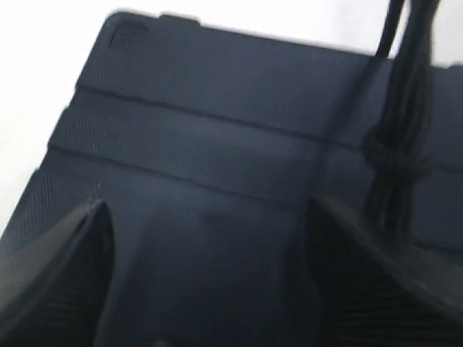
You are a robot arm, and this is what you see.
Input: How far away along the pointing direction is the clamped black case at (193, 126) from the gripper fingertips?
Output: 0.094 m
